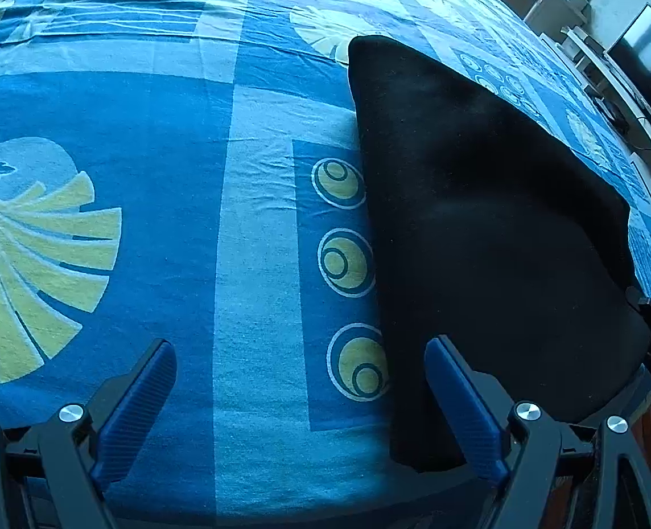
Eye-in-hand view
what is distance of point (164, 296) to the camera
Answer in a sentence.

The distance from the camera to point (164, 296) is 13.4 centimetres.

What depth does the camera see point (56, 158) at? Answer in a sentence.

The depth at point (56, 158) is 13.8 centimetres.

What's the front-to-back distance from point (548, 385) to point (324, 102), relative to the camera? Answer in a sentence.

Relative to point (548, 385), point (324, 102) is further back by 9.3 centimetres.

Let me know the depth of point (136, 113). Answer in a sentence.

From the viewpoint of this photo, point (136, 113) is 16.7 centimetres away.

